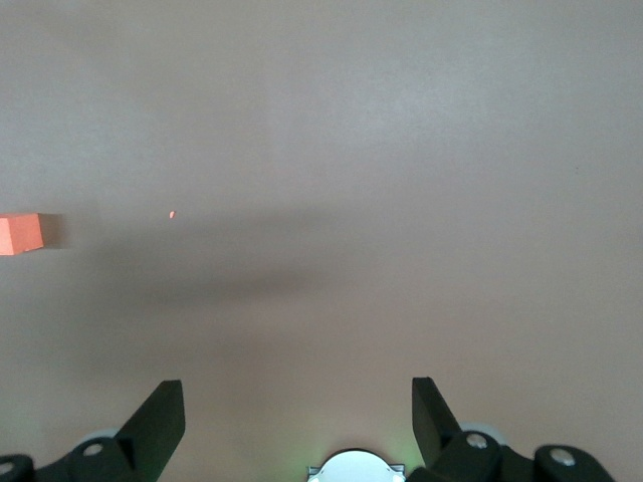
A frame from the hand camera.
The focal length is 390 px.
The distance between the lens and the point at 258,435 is 0.736 m.
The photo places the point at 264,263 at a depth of 0.657 m.
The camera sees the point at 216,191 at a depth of 0.634 m.
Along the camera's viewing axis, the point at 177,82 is 0.600 m out.
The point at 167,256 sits 0.665 m from the camera.
